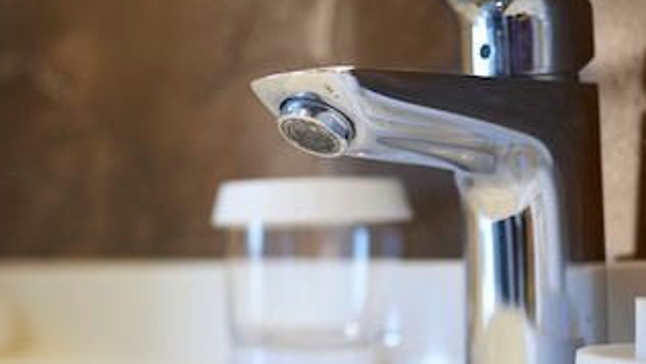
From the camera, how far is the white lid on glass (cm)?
75.2 cm or so.
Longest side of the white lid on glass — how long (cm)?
around 7.8 cm
